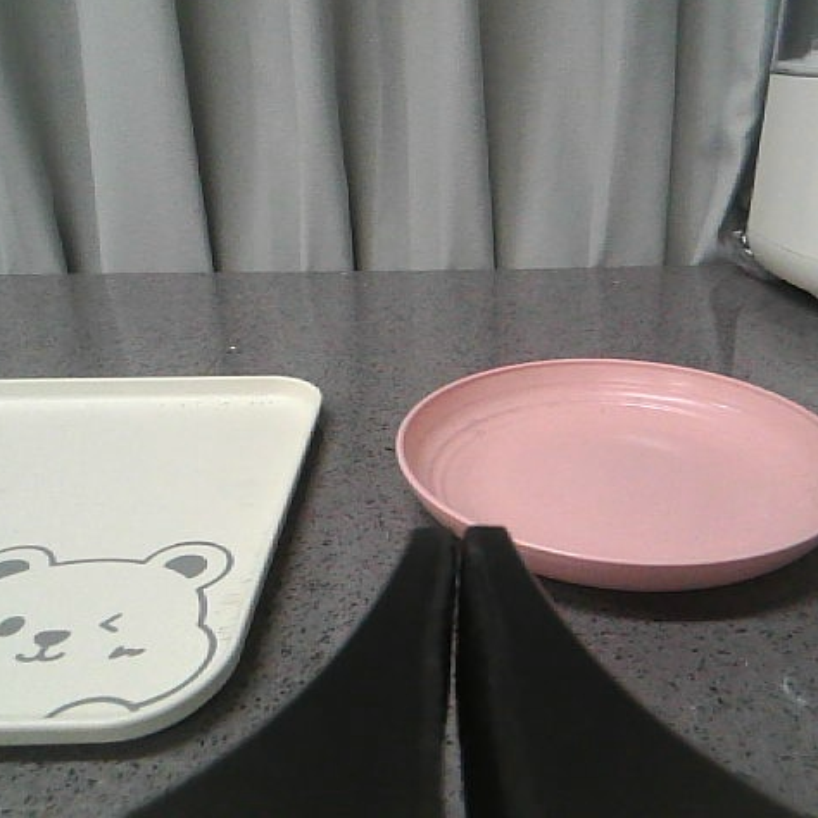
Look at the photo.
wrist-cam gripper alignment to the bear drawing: 142 mm left; 119 mm down.
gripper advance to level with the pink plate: 250 mm.
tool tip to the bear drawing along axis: 146 mm.
